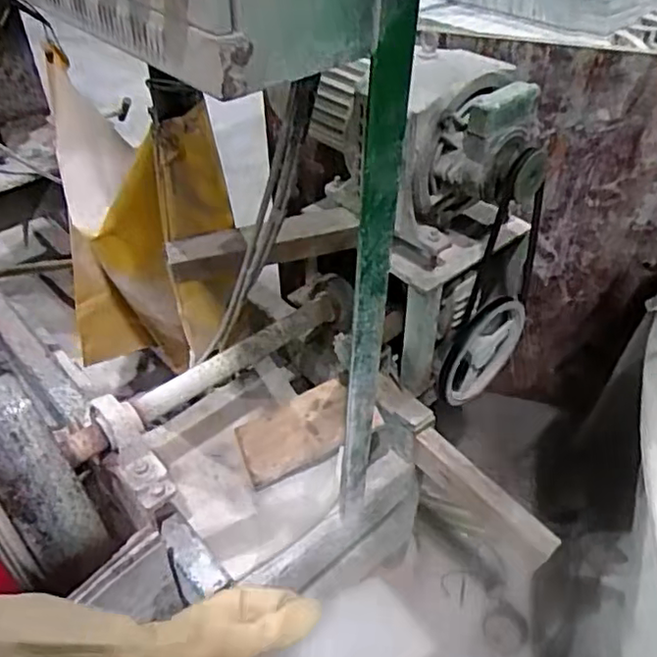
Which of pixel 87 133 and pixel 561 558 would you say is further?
pixel 561 558

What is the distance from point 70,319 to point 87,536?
1.275 m

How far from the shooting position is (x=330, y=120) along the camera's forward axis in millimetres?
1017

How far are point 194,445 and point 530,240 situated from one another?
0.691m

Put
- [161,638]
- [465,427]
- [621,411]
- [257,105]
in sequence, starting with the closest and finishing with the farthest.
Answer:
1. [161,638]
2. [621,411]
3. [465,427]
4. [257,105]

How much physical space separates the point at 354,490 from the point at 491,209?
20.42 inches

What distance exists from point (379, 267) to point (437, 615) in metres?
0.897

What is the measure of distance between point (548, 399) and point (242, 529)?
0.973 metres

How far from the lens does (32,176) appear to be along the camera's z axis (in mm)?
1224

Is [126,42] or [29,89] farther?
[29,89]

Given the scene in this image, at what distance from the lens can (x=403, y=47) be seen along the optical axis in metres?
0.568

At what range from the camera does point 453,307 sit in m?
1.058

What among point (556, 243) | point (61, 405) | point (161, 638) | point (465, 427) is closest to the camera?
point (161, 638)

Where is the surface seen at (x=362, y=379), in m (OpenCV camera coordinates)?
(0.044, 0.068, 0.825)

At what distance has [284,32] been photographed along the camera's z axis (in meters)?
0.486

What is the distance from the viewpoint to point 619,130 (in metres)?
1.120

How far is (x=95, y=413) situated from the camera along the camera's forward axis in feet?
2.817

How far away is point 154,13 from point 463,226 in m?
0.691

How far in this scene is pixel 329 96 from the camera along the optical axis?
0.988 m

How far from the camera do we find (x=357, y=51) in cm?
53.1

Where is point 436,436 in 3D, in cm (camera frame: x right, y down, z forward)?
(18.6, 18.6, 108.1)

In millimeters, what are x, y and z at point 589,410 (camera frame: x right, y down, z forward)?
(655, 205, 1577)

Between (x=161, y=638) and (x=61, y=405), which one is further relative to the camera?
(x=61, y=405)
